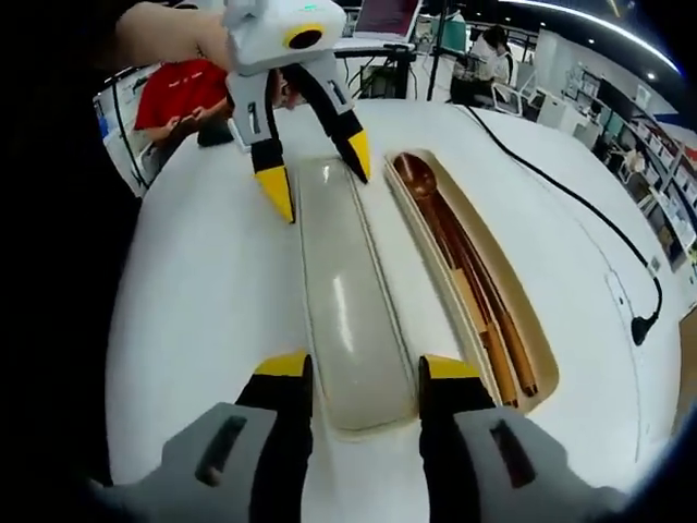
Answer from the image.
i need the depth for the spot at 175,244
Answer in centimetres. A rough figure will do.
~17 cm
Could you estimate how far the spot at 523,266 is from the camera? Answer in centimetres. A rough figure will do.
~16 cm
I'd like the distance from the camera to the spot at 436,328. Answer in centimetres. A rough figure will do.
~13 cm
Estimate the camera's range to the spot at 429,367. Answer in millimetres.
~93 mm
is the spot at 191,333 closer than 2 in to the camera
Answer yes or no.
no
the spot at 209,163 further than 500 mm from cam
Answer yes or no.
no
